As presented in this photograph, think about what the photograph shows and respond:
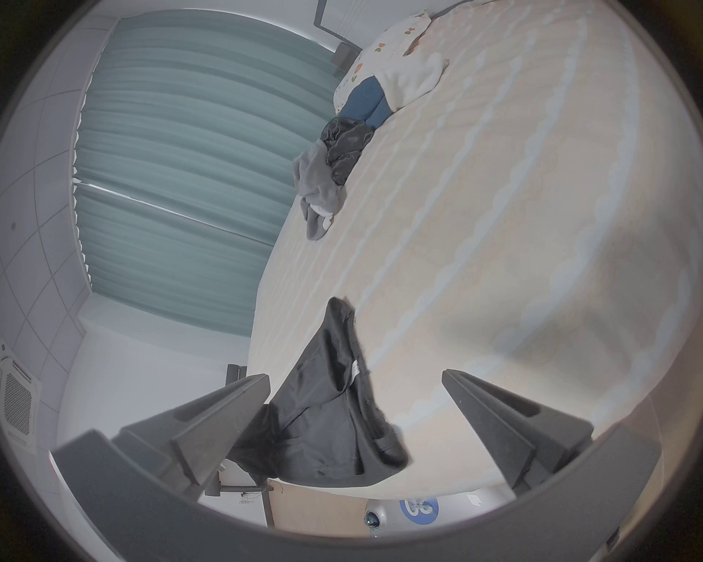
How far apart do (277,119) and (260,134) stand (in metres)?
0.172

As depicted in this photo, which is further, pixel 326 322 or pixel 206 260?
pixel 206 260

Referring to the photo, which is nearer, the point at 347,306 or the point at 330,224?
the point at 347,306

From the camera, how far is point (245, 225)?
5.122 feet

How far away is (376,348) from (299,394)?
209 mm

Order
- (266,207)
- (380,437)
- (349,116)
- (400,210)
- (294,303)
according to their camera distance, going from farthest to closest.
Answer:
(266,207), (294,303), (349,116), (400,210), (380,437)

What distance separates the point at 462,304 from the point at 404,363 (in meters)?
0.077

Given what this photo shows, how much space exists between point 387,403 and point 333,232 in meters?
0.344

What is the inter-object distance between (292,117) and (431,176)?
150.8cm

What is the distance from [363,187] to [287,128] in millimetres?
1347

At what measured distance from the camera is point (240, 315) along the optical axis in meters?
2.231

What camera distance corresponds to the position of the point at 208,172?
116.6 cm

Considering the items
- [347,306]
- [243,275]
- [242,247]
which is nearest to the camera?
[347,306]

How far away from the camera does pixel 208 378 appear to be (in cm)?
204.5

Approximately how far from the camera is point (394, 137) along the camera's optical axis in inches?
11.70

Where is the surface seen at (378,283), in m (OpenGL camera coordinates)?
(0.034, -0.003, -0.237)

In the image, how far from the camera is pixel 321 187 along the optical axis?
399 mm

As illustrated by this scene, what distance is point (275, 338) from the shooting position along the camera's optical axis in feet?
2.004

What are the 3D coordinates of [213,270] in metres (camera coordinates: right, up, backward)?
(-1.459, 0.118, -1.746)

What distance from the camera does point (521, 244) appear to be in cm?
10.6

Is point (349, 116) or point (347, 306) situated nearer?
point (347, 306)

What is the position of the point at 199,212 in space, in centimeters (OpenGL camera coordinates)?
(-133.7, 61.2, -134.3)

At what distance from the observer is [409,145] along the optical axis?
0.253 metres
